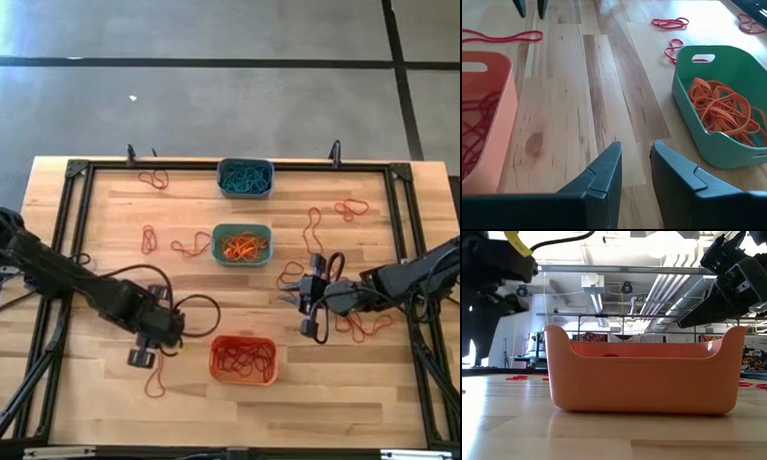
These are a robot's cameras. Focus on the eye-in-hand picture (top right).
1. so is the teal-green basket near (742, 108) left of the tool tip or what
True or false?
false
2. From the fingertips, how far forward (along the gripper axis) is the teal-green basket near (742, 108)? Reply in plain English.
The forward distance from the fingertips along the approach axis to the teal-green basket near (742, 108) is 0.139 meters.
